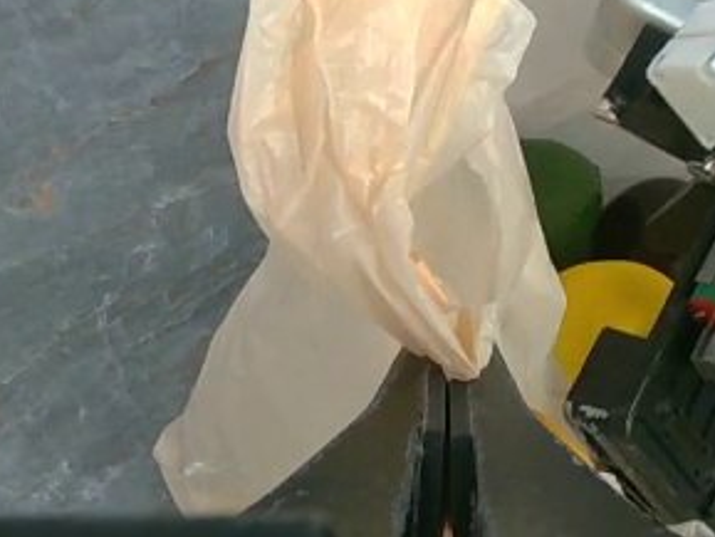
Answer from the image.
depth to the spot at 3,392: 0.415 m
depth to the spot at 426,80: 0.127 m
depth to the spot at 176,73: 0.468 m
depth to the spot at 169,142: 0.457 m
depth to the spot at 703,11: 0.157 m
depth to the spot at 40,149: 0.447 m
